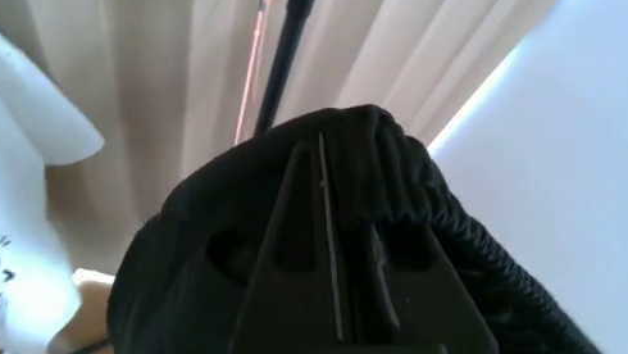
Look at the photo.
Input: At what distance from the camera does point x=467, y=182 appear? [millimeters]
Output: ~1589 millimeters.
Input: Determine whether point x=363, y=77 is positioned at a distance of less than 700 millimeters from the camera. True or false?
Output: False.
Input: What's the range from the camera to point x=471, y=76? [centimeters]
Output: ~134.3 centimeters.
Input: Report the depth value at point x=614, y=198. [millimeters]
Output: ~1160 millimeters.
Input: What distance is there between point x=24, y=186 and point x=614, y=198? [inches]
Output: ~53.4 inches.
